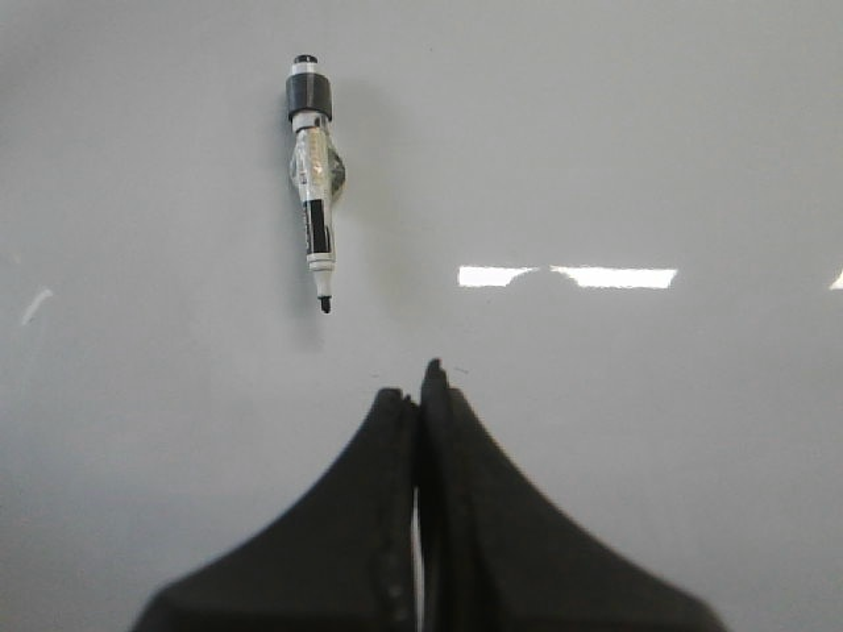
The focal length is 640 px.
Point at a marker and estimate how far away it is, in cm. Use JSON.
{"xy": [314, 178], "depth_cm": 34.0}
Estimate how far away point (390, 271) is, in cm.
36.6
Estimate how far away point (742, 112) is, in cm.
37.7
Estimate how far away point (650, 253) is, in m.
0.367
